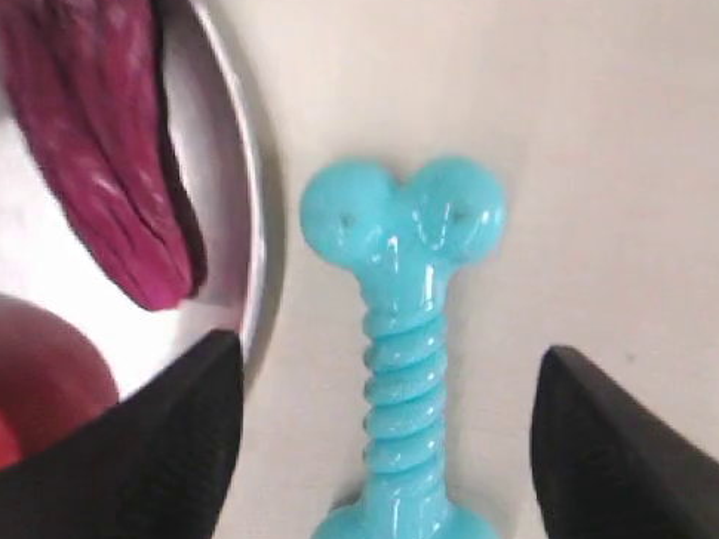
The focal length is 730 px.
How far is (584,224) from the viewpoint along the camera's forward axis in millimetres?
227

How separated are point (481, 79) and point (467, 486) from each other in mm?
165

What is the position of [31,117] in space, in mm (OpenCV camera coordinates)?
(-89, -41, 199)

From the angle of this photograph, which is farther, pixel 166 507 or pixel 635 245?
pixel 635 245

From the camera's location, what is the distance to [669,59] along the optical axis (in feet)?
0.708

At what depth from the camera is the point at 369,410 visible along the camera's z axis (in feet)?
0.747

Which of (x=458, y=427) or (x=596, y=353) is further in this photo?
(x=596, y=353)

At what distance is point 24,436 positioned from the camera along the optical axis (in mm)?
241

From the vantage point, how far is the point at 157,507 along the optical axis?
0.087 m

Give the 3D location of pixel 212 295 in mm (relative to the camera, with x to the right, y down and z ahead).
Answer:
(-46, 8, 231)

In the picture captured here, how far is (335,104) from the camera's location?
221mm

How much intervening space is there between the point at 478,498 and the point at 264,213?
162 mm

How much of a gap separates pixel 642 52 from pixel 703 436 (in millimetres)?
123

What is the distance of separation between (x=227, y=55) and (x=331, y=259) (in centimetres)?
6.7

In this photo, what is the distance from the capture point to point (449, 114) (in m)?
0.221

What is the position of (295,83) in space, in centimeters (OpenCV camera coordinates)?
(-1.9, -5.7, 22.0)

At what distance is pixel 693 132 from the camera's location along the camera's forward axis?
221mm

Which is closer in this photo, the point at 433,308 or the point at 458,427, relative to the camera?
the point at 458,427

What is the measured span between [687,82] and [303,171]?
0.120 meters

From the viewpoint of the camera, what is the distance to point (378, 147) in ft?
0.734

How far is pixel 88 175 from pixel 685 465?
0.171 m
